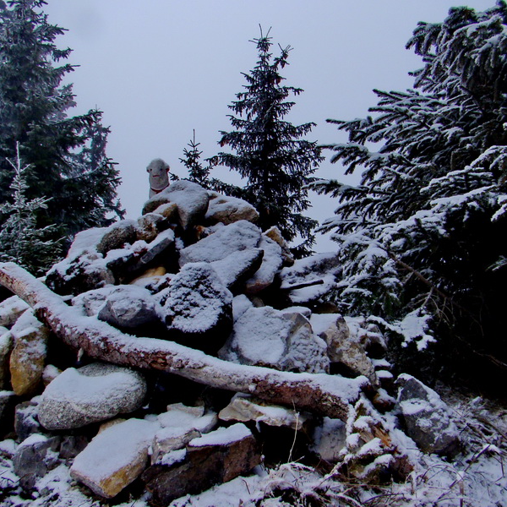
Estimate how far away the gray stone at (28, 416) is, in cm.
287.7
